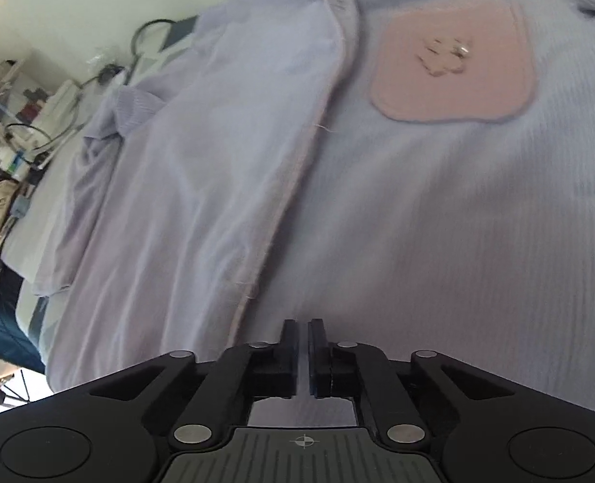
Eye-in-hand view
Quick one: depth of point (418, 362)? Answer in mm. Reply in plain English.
Along the camera's viewing axis, point (418, 362) is 83 millimetres out.
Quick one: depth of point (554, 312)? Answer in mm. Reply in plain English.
Along the camera's viewing axis, point (554, 312) is 123 millimetres out.
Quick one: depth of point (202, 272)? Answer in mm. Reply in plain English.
Along the camera's viewing axis, point (202, 272) is 226 millimetres out.
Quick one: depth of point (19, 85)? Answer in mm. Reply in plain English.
Along the camera's viewing axis, point (19, 85) is 707 millimetres out.
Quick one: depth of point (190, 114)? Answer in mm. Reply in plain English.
Along the camera's viewing axis, point (190, 114) is 337 millimetres out.
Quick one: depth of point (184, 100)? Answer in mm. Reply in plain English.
Along the camera's viewing axis, point (184, 100) is 358 millimetres out.
